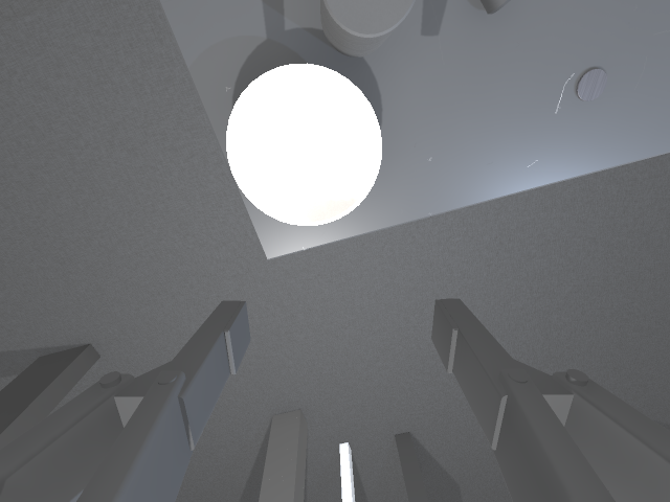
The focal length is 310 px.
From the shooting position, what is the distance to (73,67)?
918mm

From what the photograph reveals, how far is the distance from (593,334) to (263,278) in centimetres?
150.4

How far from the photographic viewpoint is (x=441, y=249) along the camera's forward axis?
1210mm

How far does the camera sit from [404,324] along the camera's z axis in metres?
1.36

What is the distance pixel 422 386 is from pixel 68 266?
1611 millimetres

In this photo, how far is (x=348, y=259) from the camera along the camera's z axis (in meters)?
1.22

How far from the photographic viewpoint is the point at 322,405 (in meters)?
1.55

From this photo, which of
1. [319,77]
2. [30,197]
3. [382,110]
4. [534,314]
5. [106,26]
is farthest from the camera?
[534,314]

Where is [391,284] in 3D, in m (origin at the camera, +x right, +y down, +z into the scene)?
(0.230, 0.140, 1.270)

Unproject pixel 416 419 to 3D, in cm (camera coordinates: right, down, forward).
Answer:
(42.6, 88.7, 162.2)

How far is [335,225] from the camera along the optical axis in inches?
10.32

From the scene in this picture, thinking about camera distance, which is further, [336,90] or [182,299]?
[182,299]

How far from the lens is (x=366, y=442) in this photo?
5.538 feet

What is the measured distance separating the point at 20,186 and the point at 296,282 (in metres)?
1.00

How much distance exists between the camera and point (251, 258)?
47.25 inches

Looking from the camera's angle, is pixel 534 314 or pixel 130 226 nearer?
pixel 130 226

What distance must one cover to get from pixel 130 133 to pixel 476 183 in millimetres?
1126
